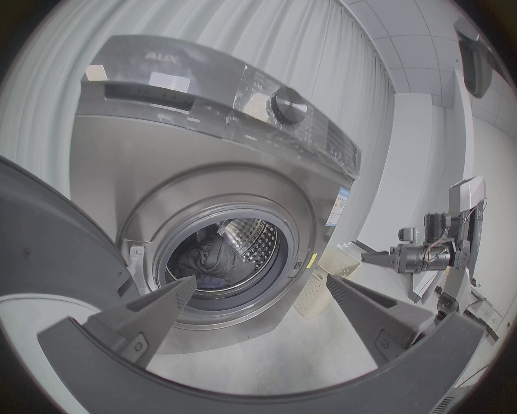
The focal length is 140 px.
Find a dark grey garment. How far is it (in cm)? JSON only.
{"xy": [212, 258], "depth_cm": 40.9}
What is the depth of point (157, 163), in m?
0.143
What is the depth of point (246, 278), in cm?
43.5
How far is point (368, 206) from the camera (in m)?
1.842
